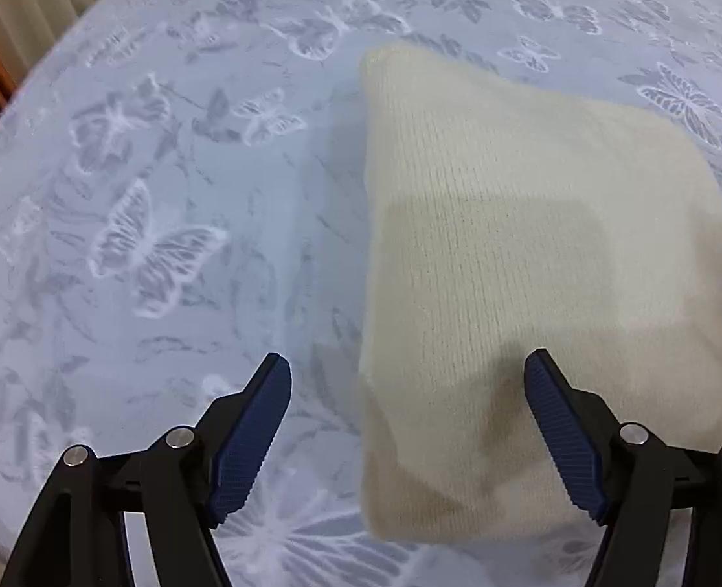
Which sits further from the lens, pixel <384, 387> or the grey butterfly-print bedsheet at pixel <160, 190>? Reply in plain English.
Between pixel <384, 387> and the grey butterfly-print bedsheet at pixel <160, 190>, the one that lies farther from the camera is the grey butterfly-print bedsheet at pixel <160, 190>.
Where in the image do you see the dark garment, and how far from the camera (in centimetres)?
There isn't a dark garment in this view.
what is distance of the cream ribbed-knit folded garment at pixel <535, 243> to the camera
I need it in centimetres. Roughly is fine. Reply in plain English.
The estimated depth of the cream ribbed-knit folded garment at pixel <535, 243> from the camera is 16 centimetres.
